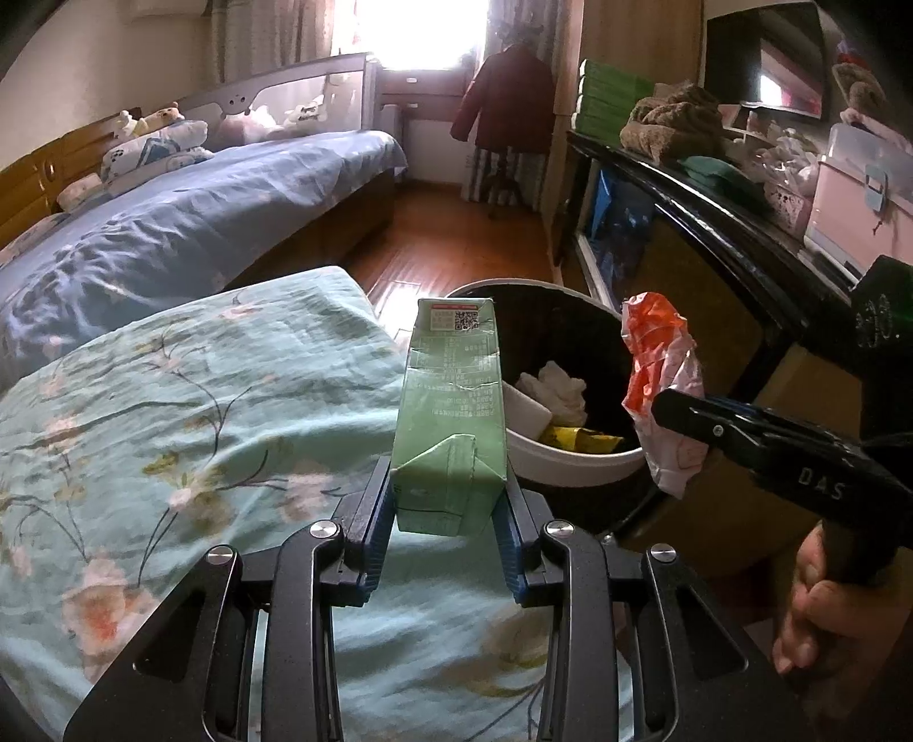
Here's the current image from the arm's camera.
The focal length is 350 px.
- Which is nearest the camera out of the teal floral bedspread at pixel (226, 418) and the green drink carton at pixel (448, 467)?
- Measured from the camera, the closer of the teal floral bedspread at pixel (226, 418) and the green drink carton at pixel (448, 467) is the green drink carton.
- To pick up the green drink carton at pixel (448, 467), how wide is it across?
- The physical width of the green drink carton at pixel (448, 467) comes out to 3.1 cm.
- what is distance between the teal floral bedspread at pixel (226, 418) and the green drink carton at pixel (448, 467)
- From the teal floral bedspread at pixel (226, 418) to the green drink carton at pixel (448, 467) it is 20.1 cm.
